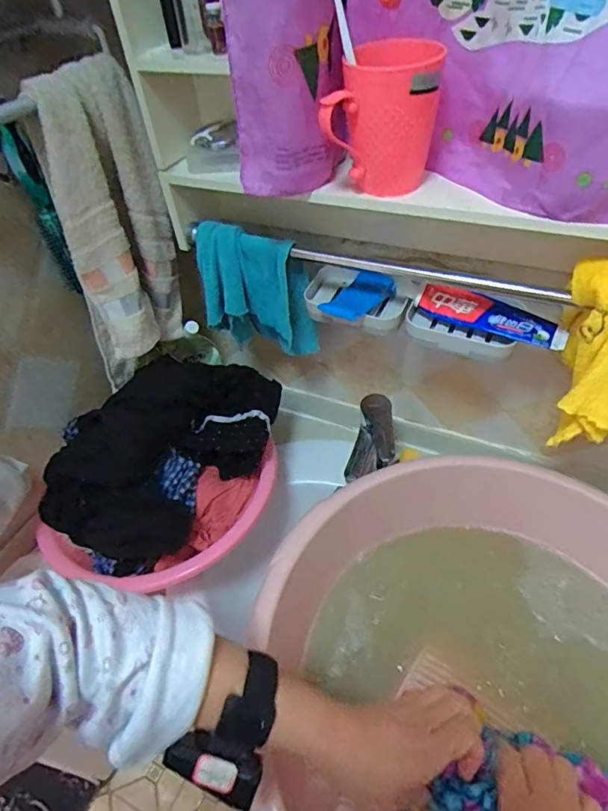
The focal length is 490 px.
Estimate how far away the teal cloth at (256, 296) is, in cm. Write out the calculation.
Opposite edges: (237, 225), (238, 342)
True size ≈ 15.6 cm
Size in the image = √((238 − 237)² + (342 − 225)²) = 117 px
Depth = focal length × true size / size in the image = 490 × 15.6 / 117 = 65.3 cm
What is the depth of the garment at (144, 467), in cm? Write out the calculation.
Opposite edges: (246, 365), (72, 543)
True size ≈ 34.4 cm
Size in the image = √((246 − 72)² + (543 − 365)²) = 249 px
Depth = focal length × true size / size in the image = 490 × 34.4 / 249 = 67.7 cm
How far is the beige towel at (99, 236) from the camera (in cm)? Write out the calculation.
Opposite edges: (62, 65), (155, 346)
True size ≈ 36.3 cm
Size in the image = √((155 − 62)² + (346 − 65)²) = 296 px
Depth = focal length × true size / size in the image = 490 × 36.3 / 296 = 60.1 cm
